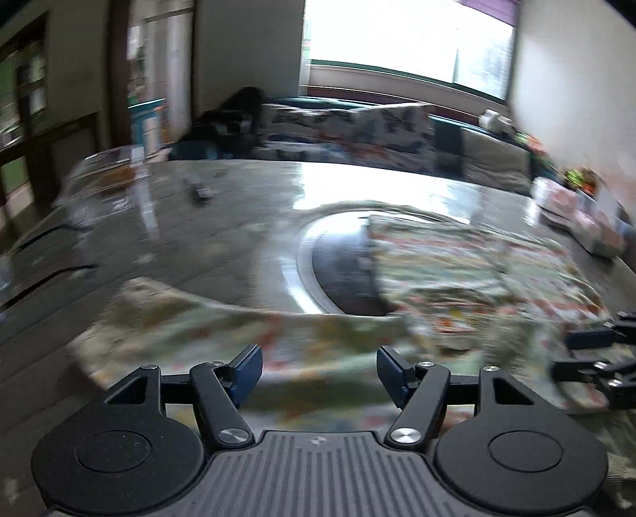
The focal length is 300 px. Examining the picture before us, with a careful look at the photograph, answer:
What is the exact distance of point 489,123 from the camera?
175.8cm

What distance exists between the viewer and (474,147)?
1730mm

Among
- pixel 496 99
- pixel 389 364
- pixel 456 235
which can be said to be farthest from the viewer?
pixel 496 99

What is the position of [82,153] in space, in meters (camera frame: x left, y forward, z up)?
(2.100, 1.769, 1.116)

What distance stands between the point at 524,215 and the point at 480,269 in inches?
12.10

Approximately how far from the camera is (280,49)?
5.020 ft

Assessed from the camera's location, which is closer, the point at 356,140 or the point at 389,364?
the point at 389,364

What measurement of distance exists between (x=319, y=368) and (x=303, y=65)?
210.1cm

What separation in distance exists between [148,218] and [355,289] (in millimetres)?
285

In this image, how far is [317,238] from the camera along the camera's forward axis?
32.6 centimetres

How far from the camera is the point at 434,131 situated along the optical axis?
175.8 cm

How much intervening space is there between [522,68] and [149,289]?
3.383m

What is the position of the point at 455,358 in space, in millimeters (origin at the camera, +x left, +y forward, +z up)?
(-100, 196, -58)

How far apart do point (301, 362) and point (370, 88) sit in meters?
2.691

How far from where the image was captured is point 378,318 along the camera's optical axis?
217mm

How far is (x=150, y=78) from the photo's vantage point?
110.55 inches

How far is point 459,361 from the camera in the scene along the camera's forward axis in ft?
0.632

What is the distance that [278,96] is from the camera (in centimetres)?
175.2

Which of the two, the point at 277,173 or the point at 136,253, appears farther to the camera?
the point at 277,173

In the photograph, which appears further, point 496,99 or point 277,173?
point 496,99

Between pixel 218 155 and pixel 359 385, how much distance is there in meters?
1.404

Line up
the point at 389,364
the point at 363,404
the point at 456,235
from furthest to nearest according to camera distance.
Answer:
1. the point at 456,235
2. the point at 363,404
3. the point at 389,364

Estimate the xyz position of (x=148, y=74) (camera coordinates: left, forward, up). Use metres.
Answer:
(2.326, 2.738, 2.780)
